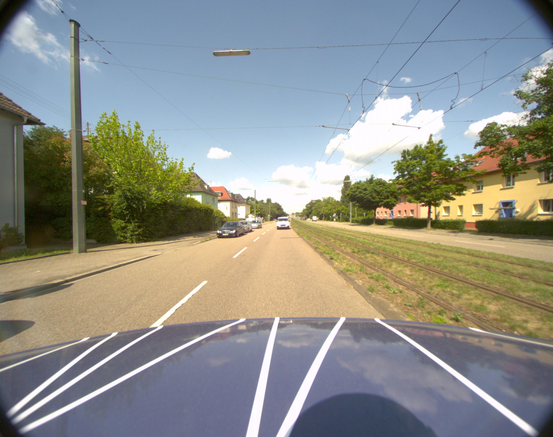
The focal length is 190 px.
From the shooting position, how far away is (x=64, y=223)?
12511 millimetres

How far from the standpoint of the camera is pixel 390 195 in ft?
132

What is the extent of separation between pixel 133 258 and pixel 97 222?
256 inches

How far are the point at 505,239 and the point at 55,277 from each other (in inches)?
1057

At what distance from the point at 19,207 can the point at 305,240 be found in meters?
15.6

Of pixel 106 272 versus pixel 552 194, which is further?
pixel 552 194

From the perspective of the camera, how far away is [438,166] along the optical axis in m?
22.4

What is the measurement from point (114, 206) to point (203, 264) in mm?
9121

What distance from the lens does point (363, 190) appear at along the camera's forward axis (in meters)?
37.7

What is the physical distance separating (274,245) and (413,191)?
878 inches

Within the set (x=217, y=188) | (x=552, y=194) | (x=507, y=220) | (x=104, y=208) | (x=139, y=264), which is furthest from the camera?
(x=217, y=188)

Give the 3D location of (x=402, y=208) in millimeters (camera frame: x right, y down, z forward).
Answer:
(27992, -2768, 43502)

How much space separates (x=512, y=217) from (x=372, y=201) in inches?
715

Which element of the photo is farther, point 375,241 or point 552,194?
point 552,194

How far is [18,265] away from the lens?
7192 millimetres

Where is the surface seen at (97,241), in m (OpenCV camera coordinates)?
(-11.77, 1.34, 12.71)

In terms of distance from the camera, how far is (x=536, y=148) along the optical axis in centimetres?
1215

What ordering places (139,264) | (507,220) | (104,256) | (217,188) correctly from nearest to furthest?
(139,264), (104,256), (507,220), (217,188)

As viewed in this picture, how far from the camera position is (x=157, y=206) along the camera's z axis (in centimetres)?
1517

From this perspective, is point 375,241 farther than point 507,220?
No

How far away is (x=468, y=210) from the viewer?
25173 millimetres

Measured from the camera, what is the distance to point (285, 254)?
9.09 m

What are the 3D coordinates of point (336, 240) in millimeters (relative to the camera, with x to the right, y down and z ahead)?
(4273, 1433, 13999)
